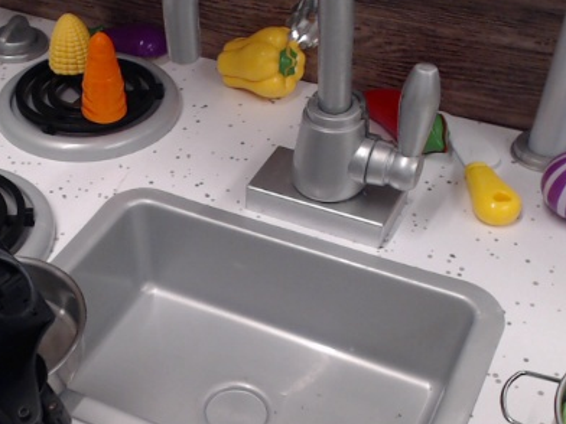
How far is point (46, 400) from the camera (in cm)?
38.8
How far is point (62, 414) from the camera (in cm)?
40.6
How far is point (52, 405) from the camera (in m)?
0.40
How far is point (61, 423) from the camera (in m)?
0.43
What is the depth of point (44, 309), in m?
0.38
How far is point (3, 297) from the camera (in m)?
0.36
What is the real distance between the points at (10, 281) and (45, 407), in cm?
6.6
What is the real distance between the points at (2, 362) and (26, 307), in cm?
2.9
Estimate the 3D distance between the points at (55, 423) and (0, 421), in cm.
4.3
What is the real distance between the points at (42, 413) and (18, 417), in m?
0.02
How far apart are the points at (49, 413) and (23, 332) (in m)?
0.04
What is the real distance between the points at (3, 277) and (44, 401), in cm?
6.5
